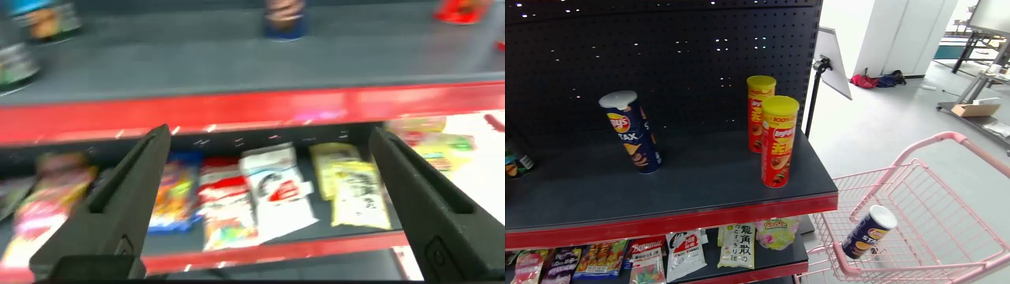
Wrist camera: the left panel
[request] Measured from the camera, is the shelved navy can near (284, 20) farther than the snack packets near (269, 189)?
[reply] Nope.
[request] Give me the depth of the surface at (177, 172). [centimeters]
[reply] 69.9 centimeters.
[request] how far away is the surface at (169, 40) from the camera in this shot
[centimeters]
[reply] 40.8 centimeters.
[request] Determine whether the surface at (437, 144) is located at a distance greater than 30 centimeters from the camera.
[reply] Yep.
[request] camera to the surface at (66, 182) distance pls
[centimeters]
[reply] 70.0 centimeters.
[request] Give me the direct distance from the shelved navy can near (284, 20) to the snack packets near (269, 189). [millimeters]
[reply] 401 millimeters.
